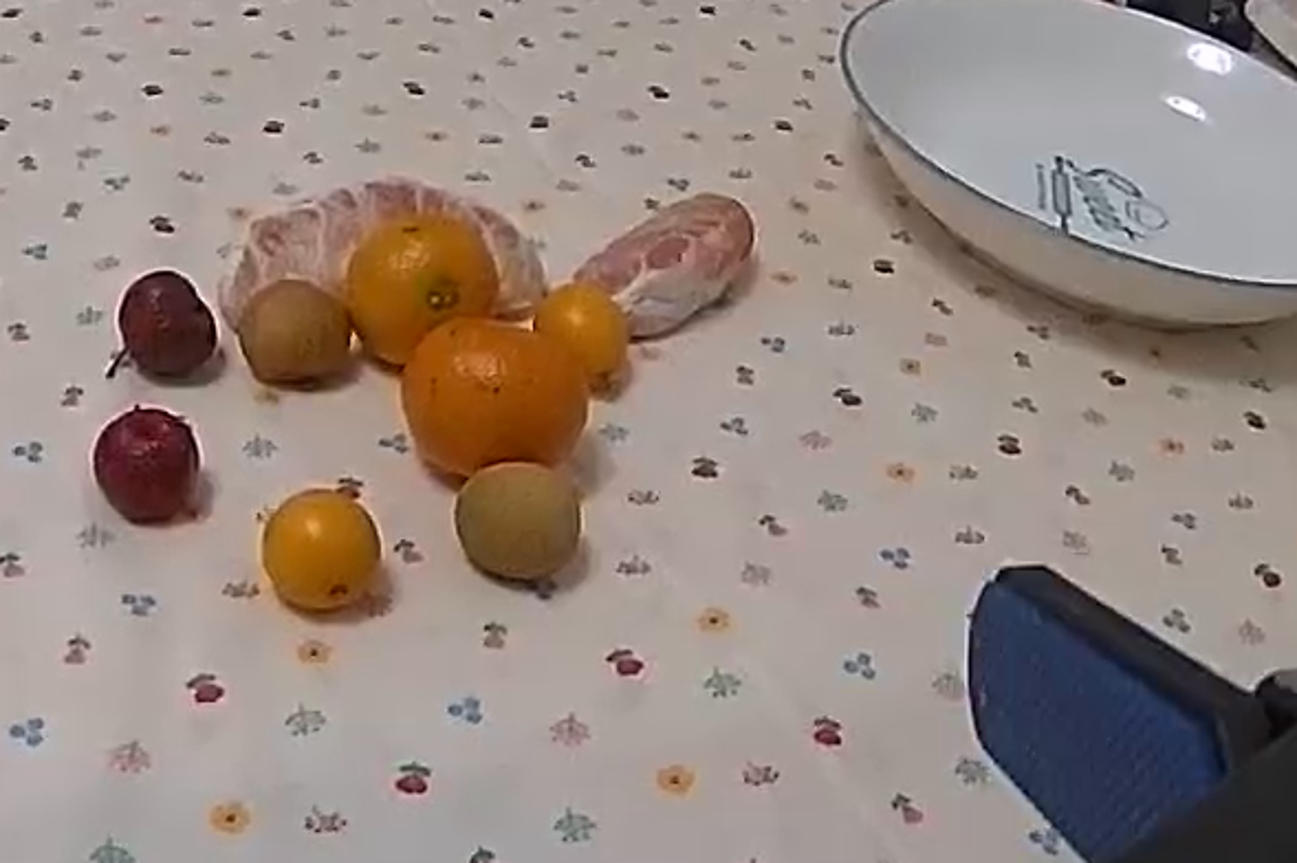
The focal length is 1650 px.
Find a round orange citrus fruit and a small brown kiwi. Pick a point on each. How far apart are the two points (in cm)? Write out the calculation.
Round orange citrus fruit: pixel (483, 386), depth ≈ 37.3 cm
Small brown kiwi: pixel (300, 335), depth ≈ 40.8 cm
Gap across the image ≈ 4.5 cm
Depth gap = 40.8 - 37.3 = 3.5 cm
Total distance = √(gap across the image² + depth gap²) = √(4.5² + 3.5²) = 5.7 cm
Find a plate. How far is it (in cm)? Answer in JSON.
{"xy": [1132, 166], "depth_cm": 56.1}
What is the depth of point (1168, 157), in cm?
56.4
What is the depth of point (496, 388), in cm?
37.3
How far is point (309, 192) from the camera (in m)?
0.498
